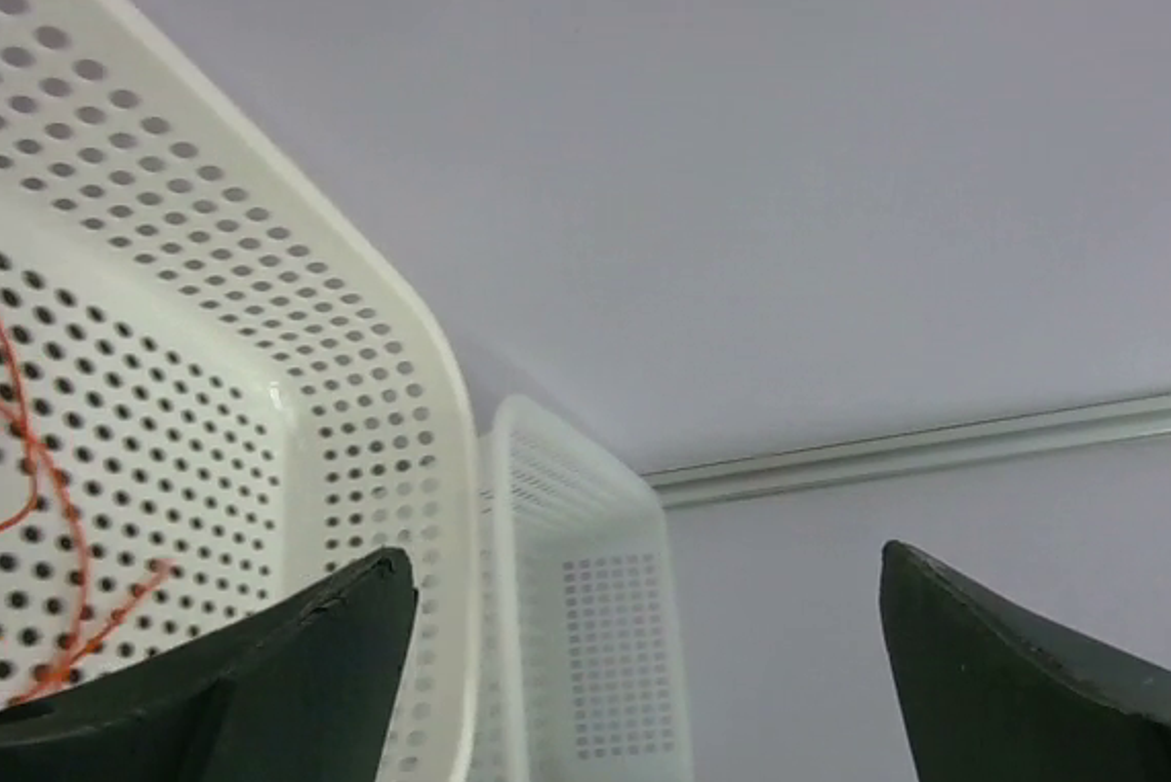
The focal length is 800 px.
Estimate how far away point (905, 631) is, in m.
0.133
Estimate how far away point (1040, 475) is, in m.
0.650
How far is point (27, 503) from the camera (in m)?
0.257
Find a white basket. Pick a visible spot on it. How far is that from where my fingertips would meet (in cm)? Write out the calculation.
Where the fingertips would meet: at (643, 564), depth ≈ 14.9 cm
White basket: at (251, 399), depth ≈ 36.5 cm
Forward = object depth - fingertip depth = 36.5 - 14.9 = 21.6 cm
Right of the fingertips ≈ -17.8 cm
Down from the fingertips ≈ -4.7 cm
Total distance = √(forward² + right² + down²) = √(21.6² + (-17.8)² + (-4.7)²) = 28.4 cm
